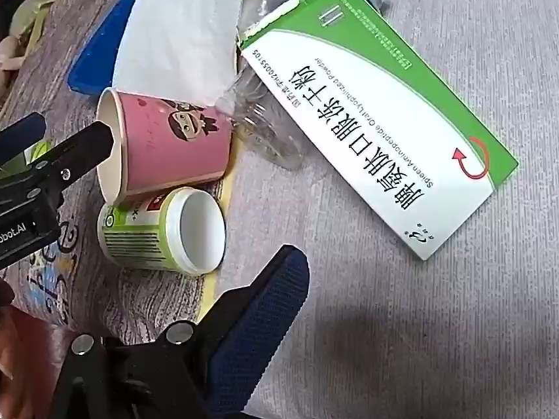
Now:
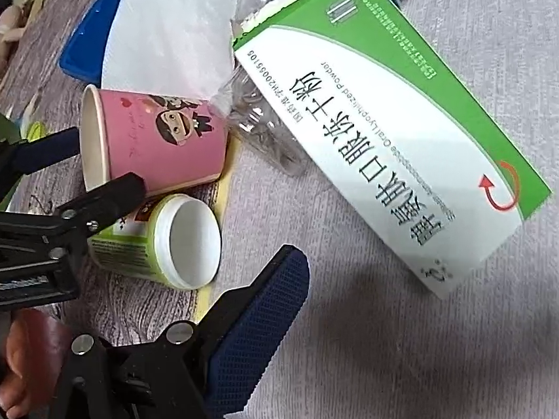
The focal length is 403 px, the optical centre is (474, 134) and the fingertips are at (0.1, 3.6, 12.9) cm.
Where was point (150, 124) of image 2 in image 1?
[163, 121]
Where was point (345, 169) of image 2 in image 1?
[337, 145]
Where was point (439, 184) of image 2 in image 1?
[418, 156]
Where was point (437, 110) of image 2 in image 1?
[414, 95]
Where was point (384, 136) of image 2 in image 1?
[369, 117]
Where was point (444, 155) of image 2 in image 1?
[421, 132]
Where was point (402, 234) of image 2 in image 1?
[387, 200]
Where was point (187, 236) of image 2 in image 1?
[195, 224]
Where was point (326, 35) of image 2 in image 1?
[319, 36]
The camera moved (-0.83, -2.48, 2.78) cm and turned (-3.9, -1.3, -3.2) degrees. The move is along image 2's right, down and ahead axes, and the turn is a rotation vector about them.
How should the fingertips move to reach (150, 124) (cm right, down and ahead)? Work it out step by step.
Same point in image 1: (163, 121)
Lens distortion: too large to triangulate
Estimated depth ≈ 15.9 cm
Right of the camera ≈ -16.8 cm
Down from the camera ≈ -0.6 cm
From the fingertips = (right, down, depth) - fingertips = (-16.8, -0.6, 15.9) - (0.1, 3.6, 12.9) = (-16.9, -4.2, 3.0) cm
Between the fingers? no
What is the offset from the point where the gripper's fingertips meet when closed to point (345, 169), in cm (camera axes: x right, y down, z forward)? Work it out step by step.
Same point in image 1: (337, 145)
Lens distortion: small
Without the rotation = (337, 145) rotated by (3.9, 1.3, 3.2) degrees = (347, 110)
Shift in y = 110 - 169 = -59 px
Pixels from centre = 110 - 134 = -24 px
Depth = (focal length · move down - pixels from centre · move ahead) / shift = (403 · (-2.48) - (-24) · 2.78) / (-59) = (-999.44 - (-66.72)) / (-59) = -932.72 / (-59) = 15.8 cm
Right of the camera ≈ -5.3 cm
Down from the camera ≈ 1.4 cm
From the fingertips = (right, down, depth) - fingertips = (-5.3, 1.4, 15.8) - (0.1, 3.6, 12.9) = (-5.4, -2.2, 2.9) cm
Between the fingers? no
